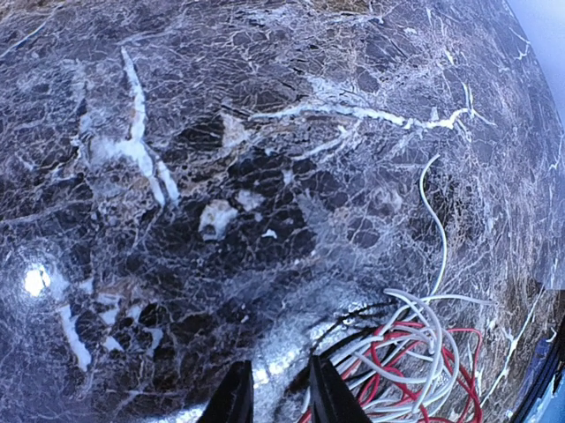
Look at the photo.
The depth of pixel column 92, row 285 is 3.7 inches.
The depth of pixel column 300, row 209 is 5.0 inches.
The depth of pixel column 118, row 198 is 3.9 inches.
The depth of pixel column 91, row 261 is 3.7 inches.
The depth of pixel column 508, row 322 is 7.8 inches.
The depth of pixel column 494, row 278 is 7.5 inches.
